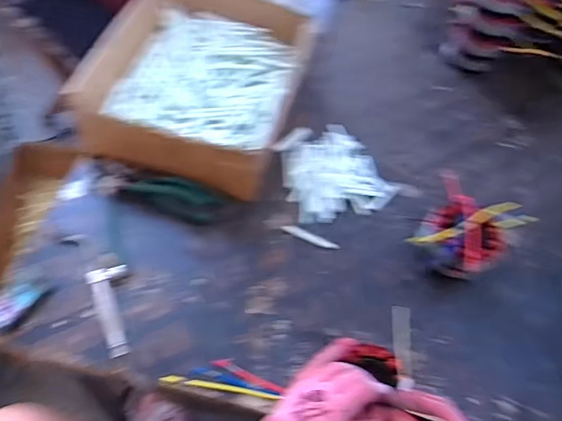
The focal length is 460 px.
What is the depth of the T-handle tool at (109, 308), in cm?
49.3
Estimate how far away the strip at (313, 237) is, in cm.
58.5
